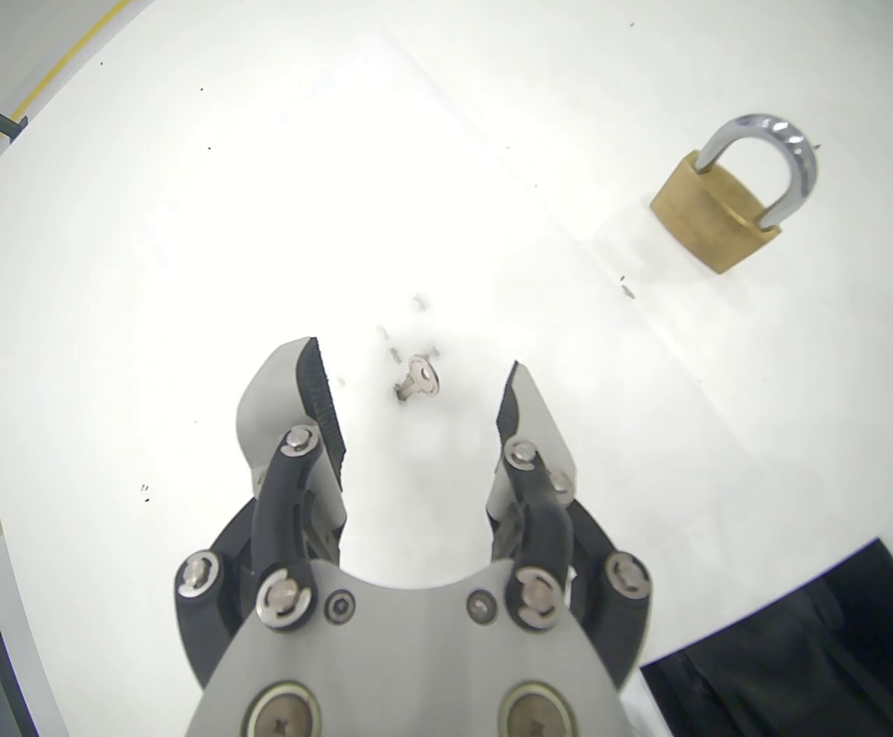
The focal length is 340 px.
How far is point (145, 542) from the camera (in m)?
0.192
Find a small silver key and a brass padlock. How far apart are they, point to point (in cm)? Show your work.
Small silver key: pixel (418, 377), depth ≈ 16.5 cm
Brass padlock: pixel (726, 209), depth ≈ 12.5 cm
Difference in the image plane ≈ 14.1 cm
Depth difference = 16.5 - 12.5 = 4.0 cm
Distance = √(difference in the image plane² + depth difference²) = √(14.1² + 4.0²) = 14.7 cm
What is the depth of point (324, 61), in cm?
20.6
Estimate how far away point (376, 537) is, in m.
0.164
